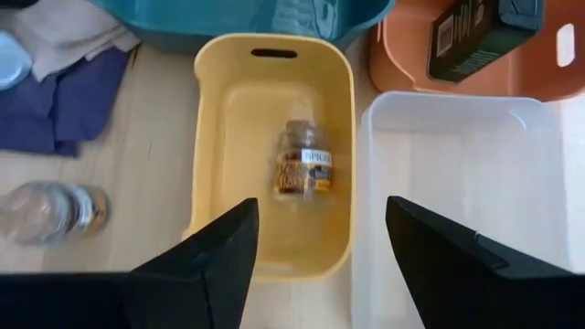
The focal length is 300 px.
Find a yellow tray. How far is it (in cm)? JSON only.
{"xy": [210, 183], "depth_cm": 22.6}
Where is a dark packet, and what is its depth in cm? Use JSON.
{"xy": [471, 27], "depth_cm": 21.0}
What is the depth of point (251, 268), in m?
0.10
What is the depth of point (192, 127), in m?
0.24
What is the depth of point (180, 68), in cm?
25.0
